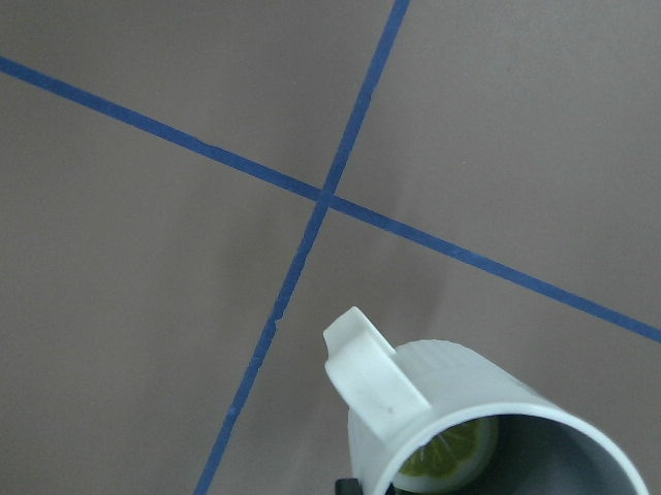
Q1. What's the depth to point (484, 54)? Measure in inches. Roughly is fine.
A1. Approximately 14 inches

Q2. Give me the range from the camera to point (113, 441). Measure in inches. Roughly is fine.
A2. Approximately 15 inches

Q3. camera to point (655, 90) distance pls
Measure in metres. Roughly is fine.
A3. Approximately 0.36 metres

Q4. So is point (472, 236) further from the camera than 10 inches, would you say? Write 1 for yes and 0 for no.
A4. 1

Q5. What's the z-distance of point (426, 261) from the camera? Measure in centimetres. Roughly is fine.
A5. Approximately 37 centimetres

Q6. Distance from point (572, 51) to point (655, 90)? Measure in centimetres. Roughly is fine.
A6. Approximately 7 centimetres

